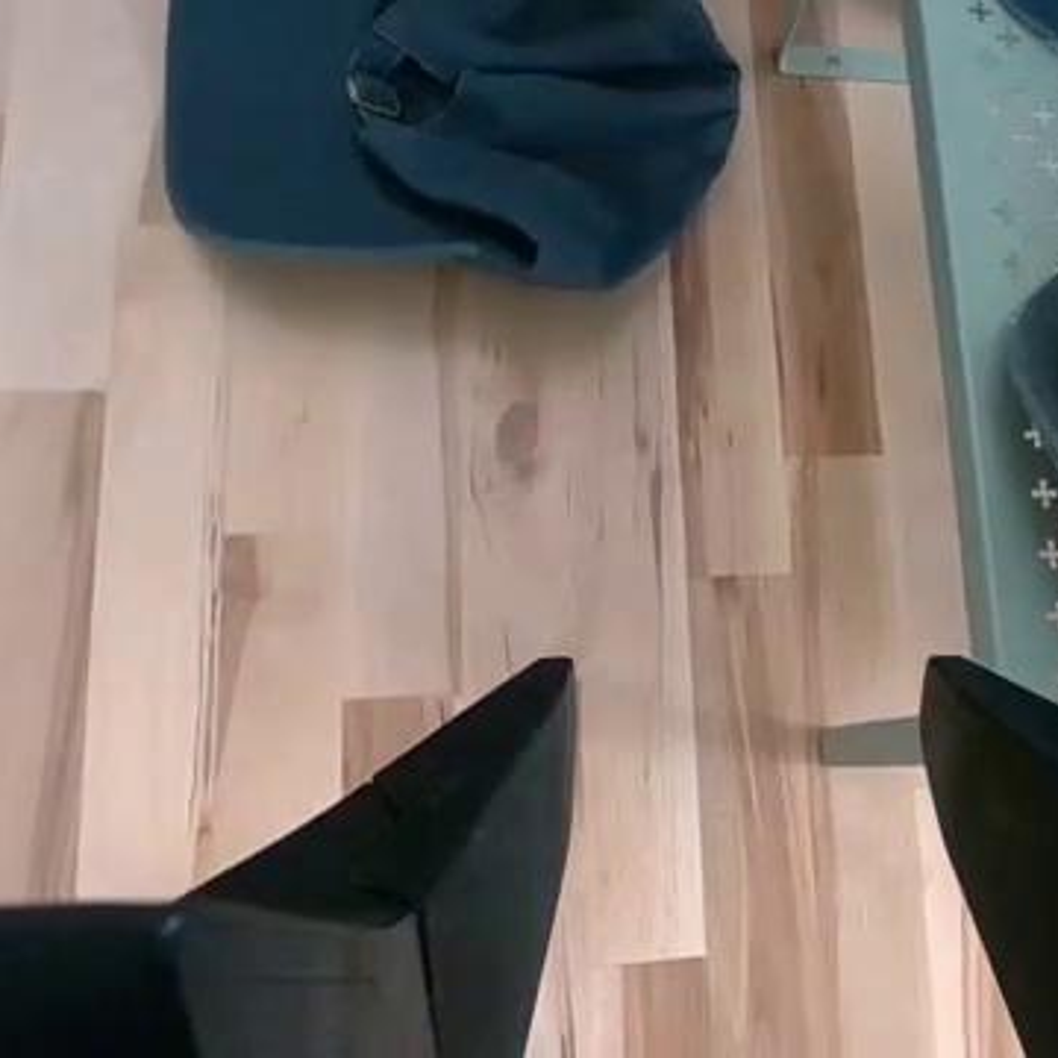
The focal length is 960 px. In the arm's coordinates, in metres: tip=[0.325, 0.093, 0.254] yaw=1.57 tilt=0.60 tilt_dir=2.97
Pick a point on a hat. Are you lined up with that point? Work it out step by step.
Hat: at (495, 133)
Spot straight below the gripper: (621, 735)
Offset right in the image ≈ -0.056 m
Offset up in the image ≈ 0.236 m
Image right, in the arm's axes = (cos(yaw), sin(yaw)) = (cos(1.57), sin(1.57)) = (0.001, 1.000)
Image up, in the arm's axes = (-sin(yaw), cos(yaw)) = (-1.000, 0.001)
Move = offset right × image right + offset up × image up = -0.056 × (0.001, 1.000) + 0.236 × (-1.000, 0.001) = (-0.236, -0.056) m
Goal = tip + move = (0.325, 0.093) + (-0.236, -0.056) = (0.089, 0.037) m
Distance to move = √((-0.236)² + (-0.056)²) = 0.243 m
Lined up (within 0.02 m)? 0.243 ≥ 0.02, so no
